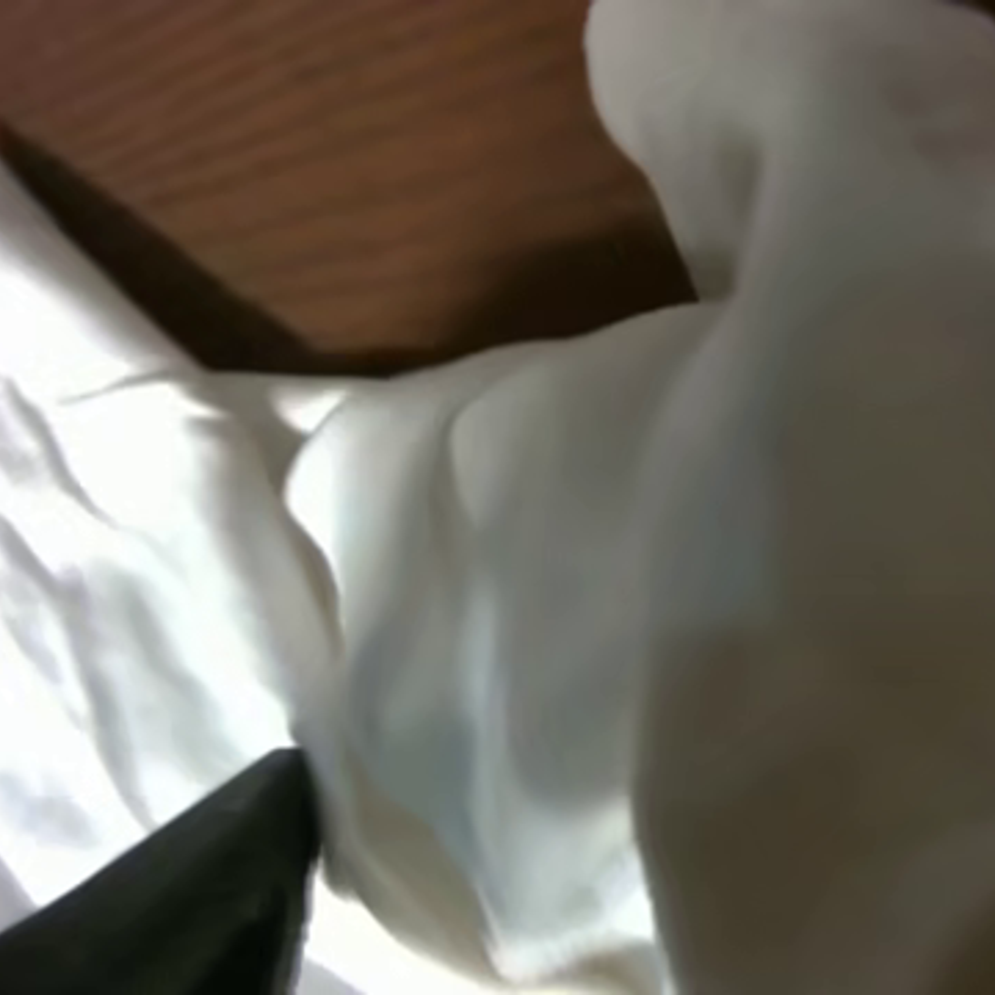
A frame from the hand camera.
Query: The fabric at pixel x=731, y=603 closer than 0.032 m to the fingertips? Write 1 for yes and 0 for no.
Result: 0
